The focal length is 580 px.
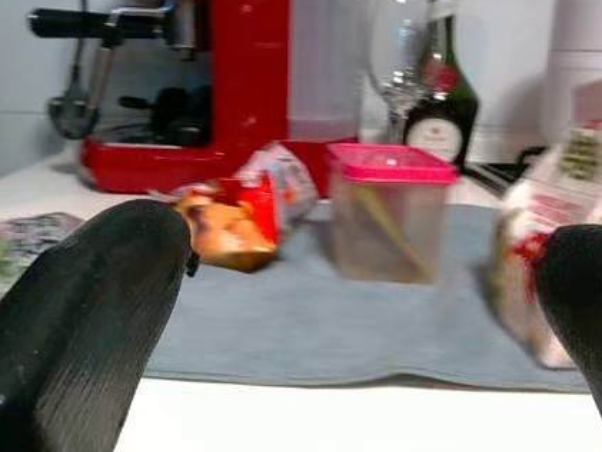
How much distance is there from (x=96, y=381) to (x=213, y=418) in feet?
0.462

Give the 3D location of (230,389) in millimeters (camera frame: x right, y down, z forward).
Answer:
(-26, 60, 220)

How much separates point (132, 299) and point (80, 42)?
552mm

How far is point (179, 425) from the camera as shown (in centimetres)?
20.0

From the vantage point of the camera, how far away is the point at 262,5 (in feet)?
1.563

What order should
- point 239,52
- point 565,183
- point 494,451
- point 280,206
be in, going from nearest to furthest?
point 494,451 → point 565,183 → point 280,206 → point 239,52

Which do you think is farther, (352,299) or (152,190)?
(152,190)

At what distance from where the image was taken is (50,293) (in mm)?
68

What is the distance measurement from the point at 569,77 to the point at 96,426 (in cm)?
56.3

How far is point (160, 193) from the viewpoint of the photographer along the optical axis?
0.510 meters

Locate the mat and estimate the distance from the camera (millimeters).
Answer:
(335,331), 261 millimeters

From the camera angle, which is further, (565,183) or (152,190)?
(152,190)

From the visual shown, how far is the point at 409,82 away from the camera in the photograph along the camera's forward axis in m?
0.585

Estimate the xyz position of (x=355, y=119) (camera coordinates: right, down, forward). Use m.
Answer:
(0.051, -0.102, 0.544)

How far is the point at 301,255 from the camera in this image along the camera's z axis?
0.352 metres

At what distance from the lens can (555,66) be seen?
55.3 centimetres

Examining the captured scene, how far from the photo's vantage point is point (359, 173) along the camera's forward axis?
303 mm

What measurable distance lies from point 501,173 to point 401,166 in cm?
33.8
